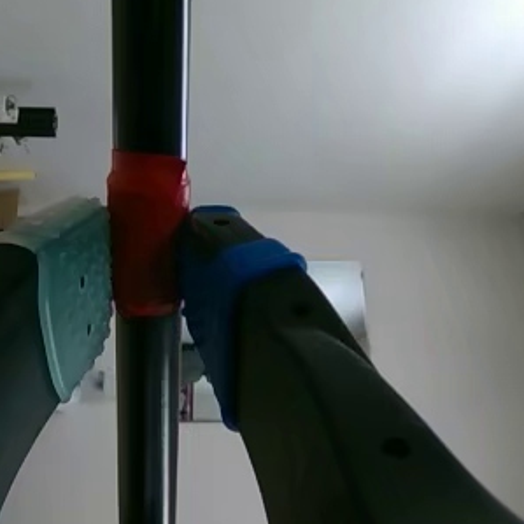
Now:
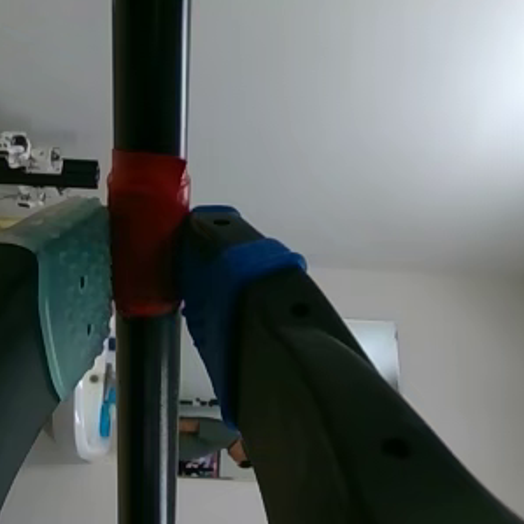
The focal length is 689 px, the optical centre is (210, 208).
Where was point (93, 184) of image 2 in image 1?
[51, 133]
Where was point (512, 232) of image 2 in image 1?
[474, 169]
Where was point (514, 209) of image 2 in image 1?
[476, 146]
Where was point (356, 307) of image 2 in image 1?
[320, 250]
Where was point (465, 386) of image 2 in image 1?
[429, 322]
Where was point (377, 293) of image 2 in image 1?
[343, 234]
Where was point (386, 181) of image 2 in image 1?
[349, 121]
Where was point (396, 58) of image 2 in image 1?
out of view
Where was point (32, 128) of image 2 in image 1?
out of view
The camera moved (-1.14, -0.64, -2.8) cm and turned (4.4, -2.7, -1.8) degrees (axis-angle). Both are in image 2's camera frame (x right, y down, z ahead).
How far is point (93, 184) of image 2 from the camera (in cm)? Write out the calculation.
Same point in image 1: (51, 133)
Lens distortion: small
Corrected for the turn = (51, 133) rotated by (-4.4, 2.7, 1.8) degrees = (87, 182)
Disparity in x = 87 - 93 = -6 px, too small to triangulate
Estimated depth ~ 192.4 cm
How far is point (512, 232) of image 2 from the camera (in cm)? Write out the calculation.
Same point in image 1: (474, 169)
Lens distortion: small
Corrected for the turn = (474, 169) rotated by (-4.4, 2.7, 1.8) degrees = (512, 231)
Disparity in y = 231 - 232 = -1 px, too small to triangulate
Estimated depth ~ 240.4 cm
